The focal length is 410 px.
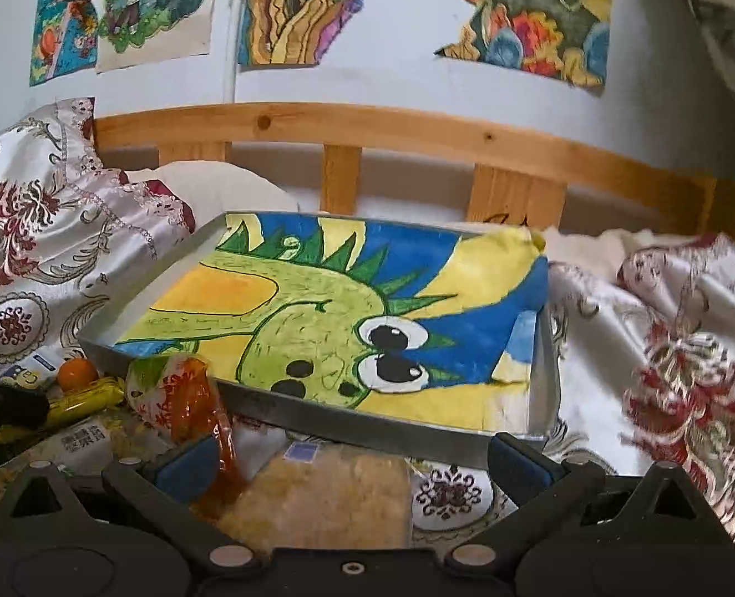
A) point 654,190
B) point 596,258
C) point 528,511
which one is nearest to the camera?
point 528,511

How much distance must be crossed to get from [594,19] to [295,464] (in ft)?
2.077

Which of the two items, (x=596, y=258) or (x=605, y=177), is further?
(x=605, y=177)

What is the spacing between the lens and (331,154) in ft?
1.654

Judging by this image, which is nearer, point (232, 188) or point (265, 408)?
point (265, 408)

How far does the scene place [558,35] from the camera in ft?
1.443

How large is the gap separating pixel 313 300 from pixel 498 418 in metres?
0.193

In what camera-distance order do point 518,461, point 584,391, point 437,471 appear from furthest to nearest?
point 584,391, point 437,471, point 518,461

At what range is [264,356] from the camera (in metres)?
0.304

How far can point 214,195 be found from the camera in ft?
1.630

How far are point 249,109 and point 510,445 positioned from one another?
0.525 m

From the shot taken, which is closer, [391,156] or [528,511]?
[528,511]

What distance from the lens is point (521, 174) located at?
0.467 metres

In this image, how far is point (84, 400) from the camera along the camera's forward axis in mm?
213

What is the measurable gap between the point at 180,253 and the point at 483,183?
0.358 meters

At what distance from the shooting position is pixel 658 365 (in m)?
0.237

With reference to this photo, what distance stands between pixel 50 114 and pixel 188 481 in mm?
627

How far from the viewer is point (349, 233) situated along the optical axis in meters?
0.438

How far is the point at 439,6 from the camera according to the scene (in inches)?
18.07

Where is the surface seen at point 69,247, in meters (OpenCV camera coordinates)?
(-0.341, -0.068, 0.386)

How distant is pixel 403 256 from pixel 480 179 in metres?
0.158

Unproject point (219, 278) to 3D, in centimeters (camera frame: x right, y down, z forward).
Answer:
(-14.9, -2.2, 40.3)

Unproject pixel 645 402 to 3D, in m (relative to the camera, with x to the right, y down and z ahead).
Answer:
(0.188, 0.065, 0.227)
